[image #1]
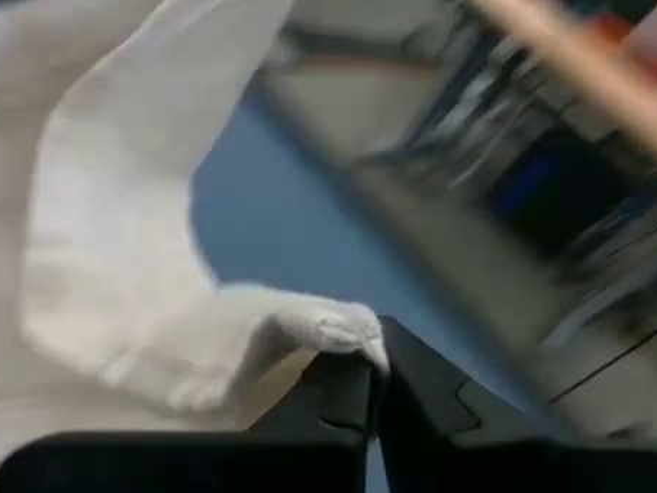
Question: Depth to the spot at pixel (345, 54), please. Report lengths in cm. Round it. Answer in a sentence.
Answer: I'd estimate 302 centimetres.

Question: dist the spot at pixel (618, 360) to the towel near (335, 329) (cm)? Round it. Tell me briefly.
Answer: About 239 centimetres, straight-line.

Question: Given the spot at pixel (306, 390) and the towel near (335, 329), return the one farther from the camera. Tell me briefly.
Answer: The towel near (335, 329).

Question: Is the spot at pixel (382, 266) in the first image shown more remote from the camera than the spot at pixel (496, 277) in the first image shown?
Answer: no

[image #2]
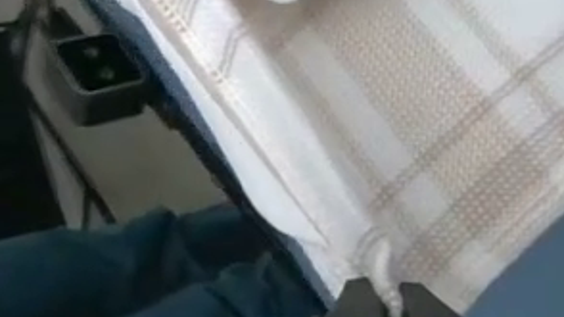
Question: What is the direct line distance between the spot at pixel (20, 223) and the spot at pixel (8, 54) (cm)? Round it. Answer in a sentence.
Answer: It comes to 74 centimetres.

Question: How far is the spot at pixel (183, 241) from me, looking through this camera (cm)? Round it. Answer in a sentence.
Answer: I'd estimate 101 centimetres.

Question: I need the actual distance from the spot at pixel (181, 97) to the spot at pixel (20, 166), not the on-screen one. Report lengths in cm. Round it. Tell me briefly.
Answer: approx 233 centimetres

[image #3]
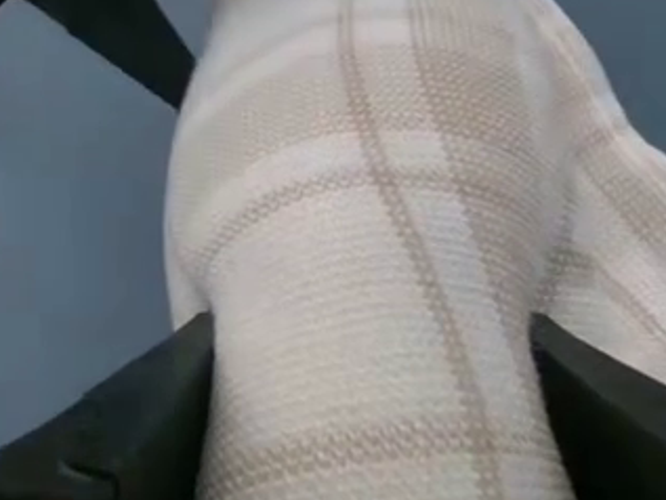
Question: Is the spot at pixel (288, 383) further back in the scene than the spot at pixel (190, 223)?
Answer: no

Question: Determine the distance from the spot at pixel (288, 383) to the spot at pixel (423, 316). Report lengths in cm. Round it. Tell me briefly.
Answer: Estimated: 2 centimetres.

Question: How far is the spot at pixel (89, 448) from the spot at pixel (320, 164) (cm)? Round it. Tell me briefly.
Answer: roughly 6 centimetres

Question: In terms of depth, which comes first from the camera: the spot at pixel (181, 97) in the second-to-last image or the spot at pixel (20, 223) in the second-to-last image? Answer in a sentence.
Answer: The spot at pixel (181, 97) in the second-to-last image is nearer.

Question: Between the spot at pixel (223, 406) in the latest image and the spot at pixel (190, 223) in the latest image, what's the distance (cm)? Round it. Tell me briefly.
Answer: Around 4 centimetres.

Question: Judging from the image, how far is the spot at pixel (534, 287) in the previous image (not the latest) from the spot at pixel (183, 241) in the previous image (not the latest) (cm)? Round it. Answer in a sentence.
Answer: The distance is about 82 centimetres.

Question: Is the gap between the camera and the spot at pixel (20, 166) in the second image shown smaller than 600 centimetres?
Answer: yes

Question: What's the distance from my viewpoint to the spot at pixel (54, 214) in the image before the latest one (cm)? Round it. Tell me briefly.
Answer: Roughly 248 centimetres.

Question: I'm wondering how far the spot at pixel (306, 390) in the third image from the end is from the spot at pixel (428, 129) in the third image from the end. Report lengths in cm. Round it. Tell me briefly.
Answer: Somewhere around 242 centimetres.

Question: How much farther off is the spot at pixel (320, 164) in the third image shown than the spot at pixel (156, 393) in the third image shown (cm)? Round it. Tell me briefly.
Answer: Approximately 3 centimetres.

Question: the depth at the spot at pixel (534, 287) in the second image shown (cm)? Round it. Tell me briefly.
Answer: Depth: 23 centimetres.

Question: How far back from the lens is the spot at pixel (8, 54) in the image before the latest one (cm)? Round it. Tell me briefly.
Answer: Depth: 268 centimetres.

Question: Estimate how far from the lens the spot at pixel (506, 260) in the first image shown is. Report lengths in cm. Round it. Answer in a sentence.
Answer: Its depth is about 219 centimetres.

